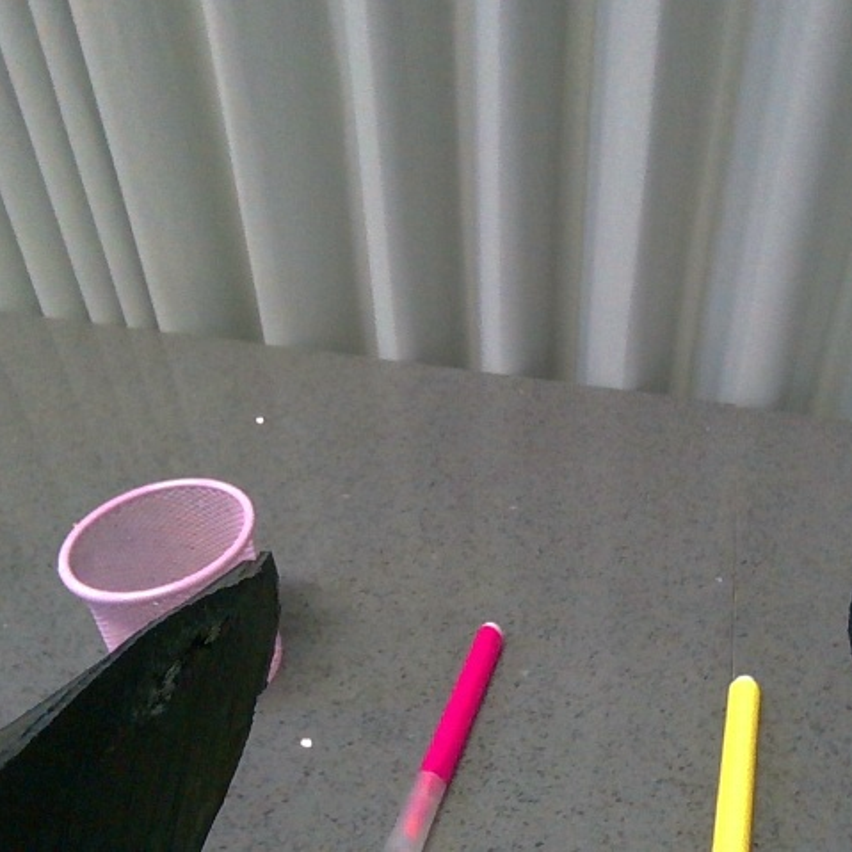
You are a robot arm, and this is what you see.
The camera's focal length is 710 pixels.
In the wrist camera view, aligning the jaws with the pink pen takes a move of 5 cm left and 24 cm down.
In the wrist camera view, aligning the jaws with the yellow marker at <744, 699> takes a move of 11 cm right and 23 cm down.
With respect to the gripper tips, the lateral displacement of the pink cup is 20 cm left.
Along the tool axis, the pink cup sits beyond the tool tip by 23 cm.
